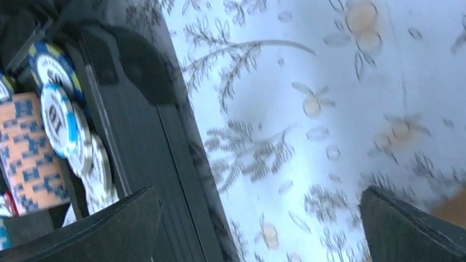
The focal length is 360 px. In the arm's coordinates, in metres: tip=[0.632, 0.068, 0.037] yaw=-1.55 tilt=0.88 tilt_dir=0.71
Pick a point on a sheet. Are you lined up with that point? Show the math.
Sheet: pixel (372, 64)
Going straight down, the gripper lands at: (297, 176)
Offset right in the picture ≈ 0.034 m
Offset up in the picture ≈ 0.052 m
Picture right, in the arm's axes = (cos(yaw), sin(yaw)) = (cos(-1.55), sin(-1.55)) = (0.021, -1.000)
Picture up, in the arm's axes = (-sin(yaw), cos(yaw)) = (1.000, 0.021)
Move = offset right × picture right + offset up × picture up = 0.034 × (0.021, -1.000) + 0.052 × (1.000, 0.021) = (0.053, -0.033) m
Target = tip + move = (0.632, 0.068) + (0.053, -0.033) = (0.685, 0.035) m
Distance to move = √(0.053² + (-0.033)²) = 0.062 m
Lined up (within 0.02 m)? 0.062 ≥ 0.02, so no
